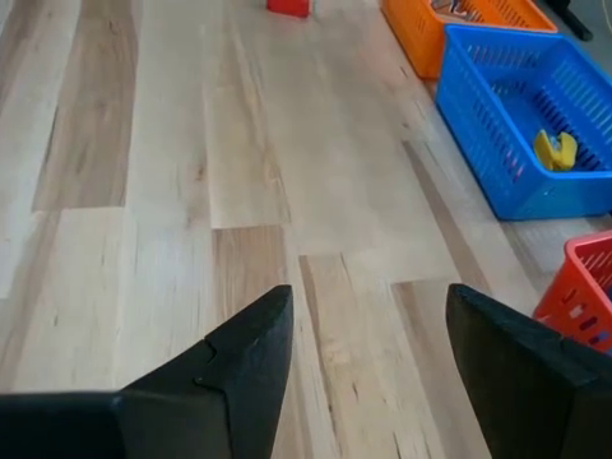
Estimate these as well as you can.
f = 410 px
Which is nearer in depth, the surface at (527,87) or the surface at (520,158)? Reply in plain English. Closer: the surface at (520,158)
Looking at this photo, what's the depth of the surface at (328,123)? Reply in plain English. The surface at (328,123) sits about 29.5 centimetres away.
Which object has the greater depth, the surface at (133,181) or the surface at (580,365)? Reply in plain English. That would be the surface at (133,181).
